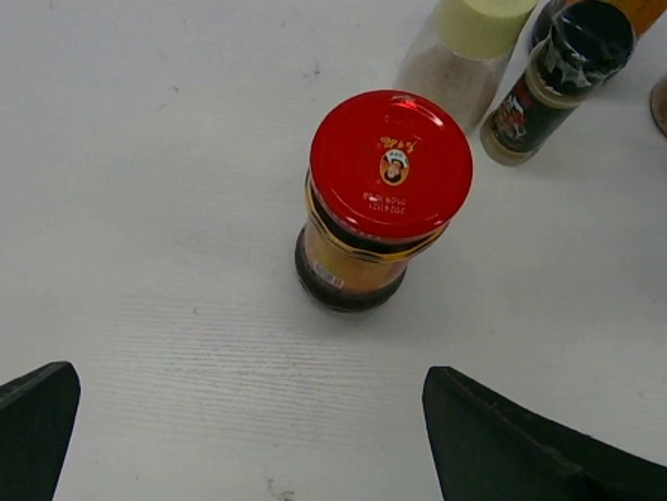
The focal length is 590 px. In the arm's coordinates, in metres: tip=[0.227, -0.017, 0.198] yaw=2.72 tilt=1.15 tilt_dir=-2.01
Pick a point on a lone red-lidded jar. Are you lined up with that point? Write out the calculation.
Lone red-lidded jar: at (389, 166)
Where the gripper would land if it went straight down: (255, 428)
Offset right in the image ~ 0.052 m
Offset up in the image ~ 0.090 m
Image right, in the arm's axes = (cos(yaw), sin(yaw)) = (cos(2.72), sin(2.72)) = (-0.912, 0.409)
Image up, in the arm's axes = (-sin(yaw), cos(yaw)) = (-0.409, -0.912)
Move = offset right * image right + offset up * image up = 0.052 * (-0.912, 0.409) + 0.090 * (-0.409, -0.912) = (-0.084, -0.061) m
Goal = tip + move = (0.227, -0.017) + (-0.084, -0.061) = (0.143, -0.078) m
Distance to move = sqrt((-0.084)**2 + (-0.061)**2) = 0.104 m
Lined up (within 0.02 m)? 0.104 >= 0.02, so no
